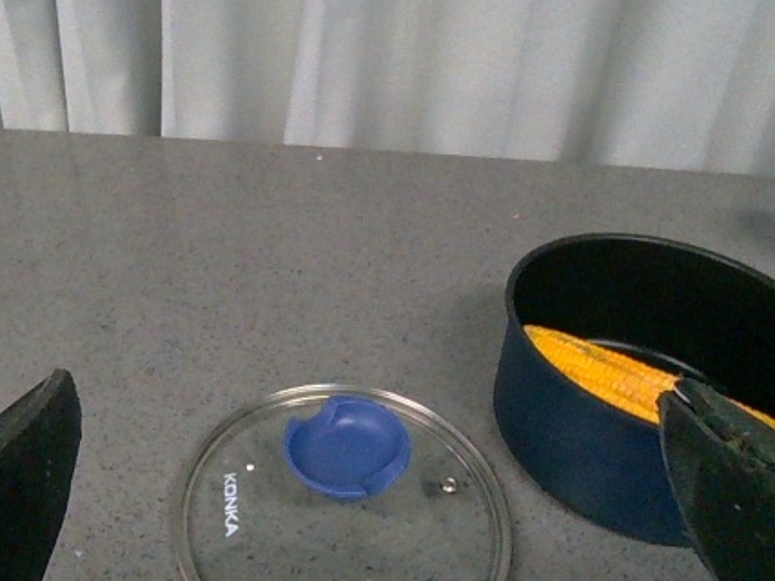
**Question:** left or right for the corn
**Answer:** right

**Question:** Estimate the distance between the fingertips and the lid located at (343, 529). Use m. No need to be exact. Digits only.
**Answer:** 0.28

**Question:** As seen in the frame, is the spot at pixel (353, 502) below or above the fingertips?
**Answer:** below

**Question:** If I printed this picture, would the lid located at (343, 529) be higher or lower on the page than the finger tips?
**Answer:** lower

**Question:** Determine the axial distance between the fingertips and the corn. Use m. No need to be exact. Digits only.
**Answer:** 0.21

